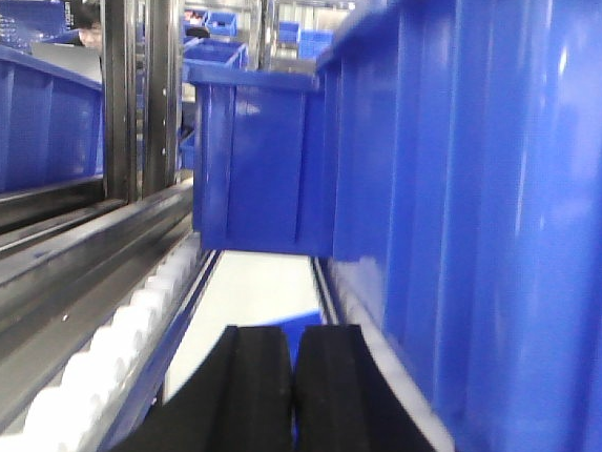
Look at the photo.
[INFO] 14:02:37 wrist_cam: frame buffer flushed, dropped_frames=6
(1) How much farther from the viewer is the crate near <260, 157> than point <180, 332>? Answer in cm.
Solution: approximately 9.1 cm
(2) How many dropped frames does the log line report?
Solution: The log line reports 6 dropped frames.
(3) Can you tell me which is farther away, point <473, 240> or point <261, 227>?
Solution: point <261, 227>
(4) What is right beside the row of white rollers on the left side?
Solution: A metal rail.
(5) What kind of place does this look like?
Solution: It looks like a storage or warehouse area with blue plastic bins and metal framing.
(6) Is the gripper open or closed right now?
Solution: The gripper looks closed, with its dark fingers together at the bottom of the view.
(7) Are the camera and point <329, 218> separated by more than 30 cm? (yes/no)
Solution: yes
